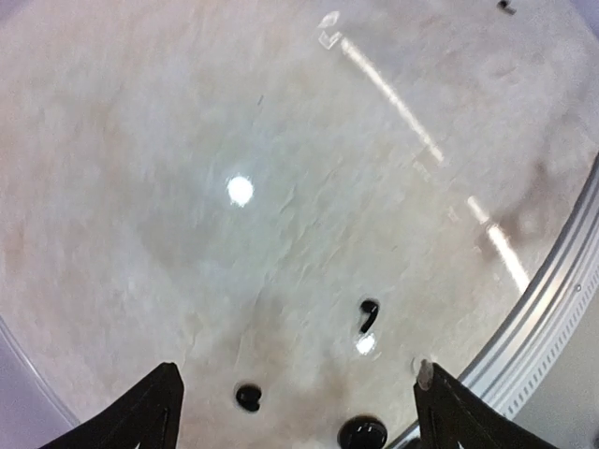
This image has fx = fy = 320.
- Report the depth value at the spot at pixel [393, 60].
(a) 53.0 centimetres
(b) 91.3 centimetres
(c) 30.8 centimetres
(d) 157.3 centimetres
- c
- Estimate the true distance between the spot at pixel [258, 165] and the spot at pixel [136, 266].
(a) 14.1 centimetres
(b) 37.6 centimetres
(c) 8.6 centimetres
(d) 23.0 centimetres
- a
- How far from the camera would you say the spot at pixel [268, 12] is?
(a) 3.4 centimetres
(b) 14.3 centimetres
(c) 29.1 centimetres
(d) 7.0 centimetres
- c
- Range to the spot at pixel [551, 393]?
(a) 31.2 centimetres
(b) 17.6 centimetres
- a
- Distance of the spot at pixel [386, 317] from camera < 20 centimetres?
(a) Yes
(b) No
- b
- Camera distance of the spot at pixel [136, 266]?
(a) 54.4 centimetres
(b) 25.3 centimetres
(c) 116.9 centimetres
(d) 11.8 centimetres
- b
